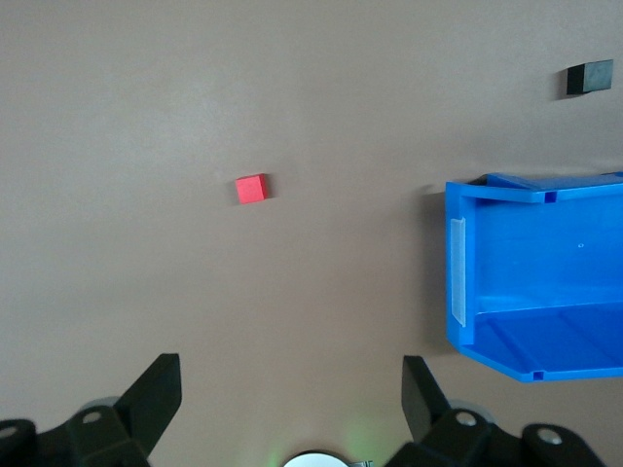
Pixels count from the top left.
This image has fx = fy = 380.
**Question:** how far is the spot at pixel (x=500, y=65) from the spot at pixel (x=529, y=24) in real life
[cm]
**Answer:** That's roughly 5.7 cm.

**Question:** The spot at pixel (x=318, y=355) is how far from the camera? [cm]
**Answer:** It's about 63.7 cm away.

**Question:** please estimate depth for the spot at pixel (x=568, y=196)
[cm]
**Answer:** Somewhere near 41.0 cm.

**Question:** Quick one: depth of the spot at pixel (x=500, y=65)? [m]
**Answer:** Approximately 0.504 m.

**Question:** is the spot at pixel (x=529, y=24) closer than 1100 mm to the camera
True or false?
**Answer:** true

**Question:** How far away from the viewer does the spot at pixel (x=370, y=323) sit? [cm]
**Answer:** That's 61.6 cm.

